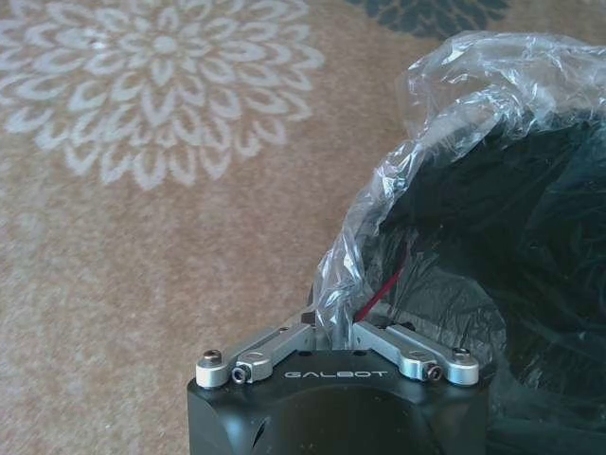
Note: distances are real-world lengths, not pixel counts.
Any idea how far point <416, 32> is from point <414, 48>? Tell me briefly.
I'd say 3.4cm.
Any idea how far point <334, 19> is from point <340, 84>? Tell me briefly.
I'd say 12.1cm.
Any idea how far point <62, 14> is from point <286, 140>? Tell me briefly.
I'd say 35.7cm.
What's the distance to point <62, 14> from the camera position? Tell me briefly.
Estimated at 51.1cm.
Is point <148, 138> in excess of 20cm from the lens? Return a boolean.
true
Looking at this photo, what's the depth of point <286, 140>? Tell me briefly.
Point <286, 140> sits about 50.8cm away.
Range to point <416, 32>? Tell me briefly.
Roughly 59.5cm from the viewpoint.
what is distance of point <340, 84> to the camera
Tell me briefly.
I'd estimate 54.6cm.
